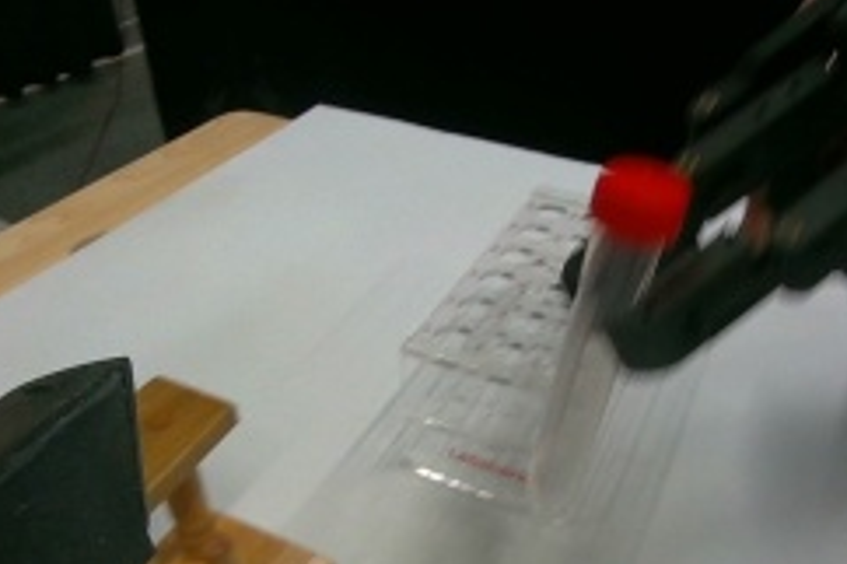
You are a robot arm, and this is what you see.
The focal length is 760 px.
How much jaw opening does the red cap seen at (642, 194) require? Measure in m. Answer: About 0.020 meters.
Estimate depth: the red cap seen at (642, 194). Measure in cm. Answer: About 16.7 centimeters.
